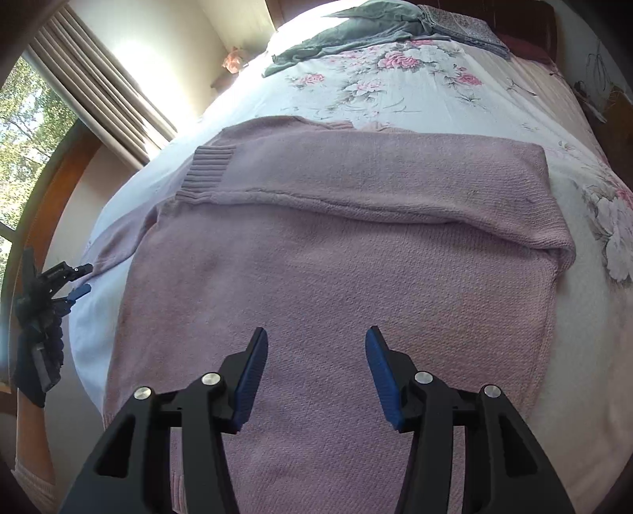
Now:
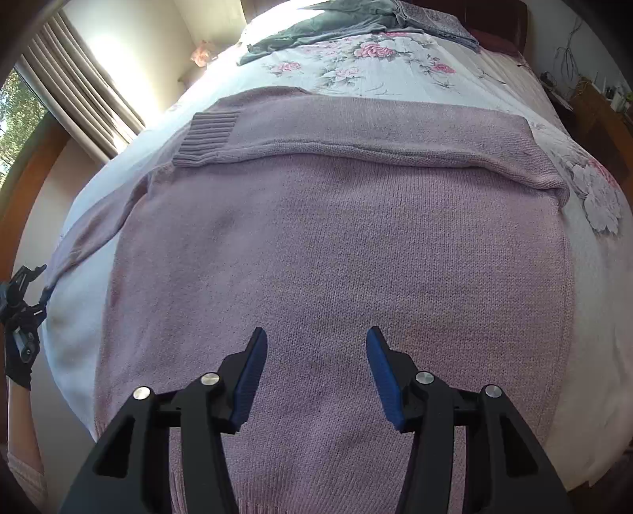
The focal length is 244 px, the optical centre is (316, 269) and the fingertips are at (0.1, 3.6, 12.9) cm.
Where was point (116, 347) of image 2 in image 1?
[123, 357]
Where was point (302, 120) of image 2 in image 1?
[281, 165]
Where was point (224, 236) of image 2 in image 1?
[209, 278]
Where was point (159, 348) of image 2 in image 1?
[155, 365]
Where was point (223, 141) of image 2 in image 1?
[217, 180]
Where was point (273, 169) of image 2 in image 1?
[252, 218]
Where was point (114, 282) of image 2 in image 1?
[125, 303]
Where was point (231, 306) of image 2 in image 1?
[207, 343]
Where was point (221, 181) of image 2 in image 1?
[212, 223]
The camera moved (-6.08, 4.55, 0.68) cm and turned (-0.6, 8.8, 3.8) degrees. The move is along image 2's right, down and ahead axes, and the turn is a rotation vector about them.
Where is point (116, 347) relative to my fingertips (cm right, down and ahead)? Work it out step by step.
Same point in image 1: (123, 357)
Lens distortion: too large to triangulate
Depth by eye ≈ 18.1 cm
Right of the camera ≈ -21.0 cm
Down from the camera ≈ 8.2 cm
From the fingertips = (right, down, depth) - fingertips = (-21.0, 8.2, 18.1) - (0.1, 3.6, 12.9) = (-21.1, 4.6, 5.2) cm
Between the fingers? no
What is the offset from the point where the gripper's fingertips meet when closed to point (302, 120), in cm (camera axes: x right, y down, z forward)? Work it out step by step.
Same point in image 1: (281, 165)
Lens distortion: large, but it mostly cancels out here
Without the rotation = (281, 165) rotated by (0.6, -8.8, -3.8) degrees = (234, 162)
Disparity in x = 234 - 302 = -68 px
Pixels from centre = 234 - 316 = -82 px
Depth = (focal length · move right - pixels from centre · move ahead) / disparity = (244 · (-6.08) - (-82) · 0.68) / (-68) = (-1483.52 - (-55.76)) / (-68) = -1427.76 / (-68) = 21.0 cm
Right of the camera ≈ -1.4 cm
Down from the camera ≈ -14.9 cm
From the fingertips = (right, down, depth) - fingertips = (-1.4, -14.9, 21.0) - (0.1, 3.6, 12.9) = (-1.5, -18.5, 8.1) cm
Between the fingers? no
